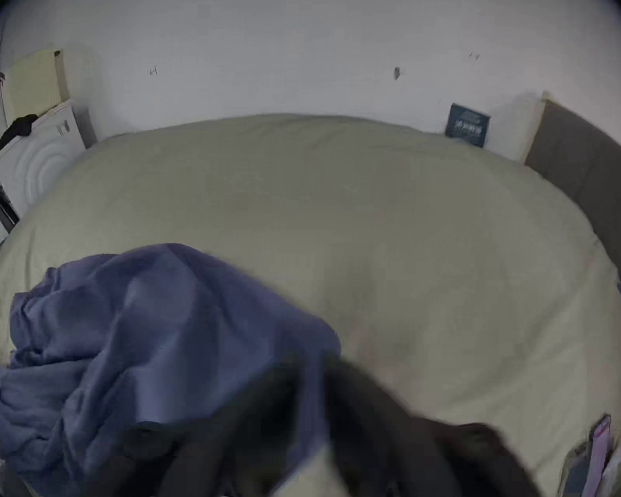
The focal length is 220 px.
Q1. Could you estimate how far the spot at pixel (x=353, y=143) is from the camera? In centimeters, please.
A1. 38 cm

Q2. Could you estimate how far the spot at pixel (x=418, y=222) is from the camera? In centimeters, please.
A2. 24 cm

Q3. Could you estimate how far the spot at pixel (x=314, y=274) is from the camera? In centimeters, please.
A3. 20 cm

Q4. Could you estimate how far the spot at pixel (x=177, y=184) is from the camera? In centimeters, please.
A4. 31 cm

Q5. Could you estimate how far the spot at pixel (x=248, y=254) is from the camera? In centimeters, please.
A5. 21 cm

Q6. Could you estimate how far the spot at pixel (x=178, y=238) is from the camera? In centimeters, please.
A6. 23 cm

